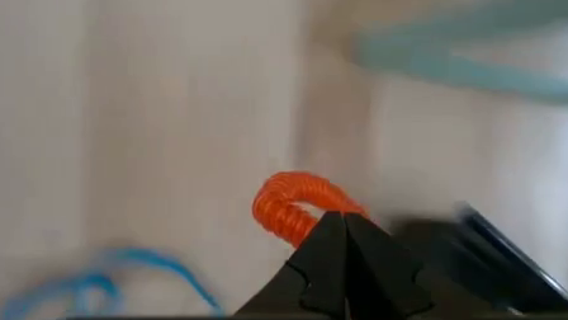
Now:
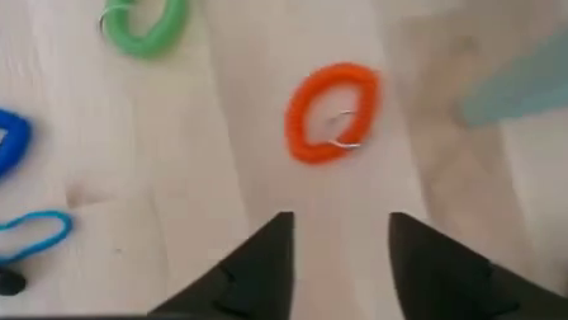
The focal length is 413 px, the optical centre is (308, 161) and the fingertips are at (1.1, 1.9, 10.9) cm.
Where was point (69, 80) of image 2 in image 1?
out of view
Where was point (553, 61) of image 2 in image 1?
[437, 35]
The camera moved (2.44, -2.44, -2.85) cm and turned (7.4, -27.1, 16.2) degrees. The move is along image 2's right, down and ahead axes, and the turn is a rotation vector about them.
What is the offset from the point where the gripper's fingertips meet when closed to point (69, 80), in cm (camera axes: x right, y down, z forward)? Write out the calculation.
Same point in image 1: out of view, so can't triangulate
Estimated depth ≈ 22.5 cm
Right of the camera = (x - centre x) * depth / focal length = (69 - 308) * 22.5 / 413 = -13.0 cm
Down from the camera = (y - centre y) * depth / focal length = (80 - 161) * 22.5 / 413 = -4.4 cm
From the fingertips = (right, down, depth) - fingertips = (-13.0, -4.4, 22.5) - (1.1, 1.9, 10.9) = (-14.1, -6.3, 11.6) cm
If I closed now, would that point be between the fingertips? no
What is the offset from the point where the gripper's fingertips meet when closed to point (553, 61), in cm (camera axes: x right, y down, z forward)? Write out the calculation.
Same point in image 1: (437, 35)
Lens distortion: small
Without the rotation = (437, 35) rotated by (-7.4, 27.1, -16.2) degrees = (646, -6)
Parallax in x = 646 - 553 = 93 px
Pixels from centre = 646 - 308 = 338 px
Depth = (focal length * move right - pixels from centre * move ahead) / parallax = (413 * 2.44 - 338 * (-2.85)) / 93 = (1007.72 - (-963.3)) / 93 = 1971.02 / 93 = 21.2 cm
Right of the camera = (x - centre x) * depth / focal length = (553 - 308) * 21.2 / 413 = 12.6 cm
Down from the camera = (y - centre y) * depth / focal length = (61 - 161) * 21.2 / 413 = -5.1 cm
From the fingertips = (right, down, depth) - fingertips = (12.6, -5.1, 21.2) - (1.1, 1.9, 10.9) = (11.5, -7.0, 10.3) cm
If I closed now, would that point be between the fingertips? no
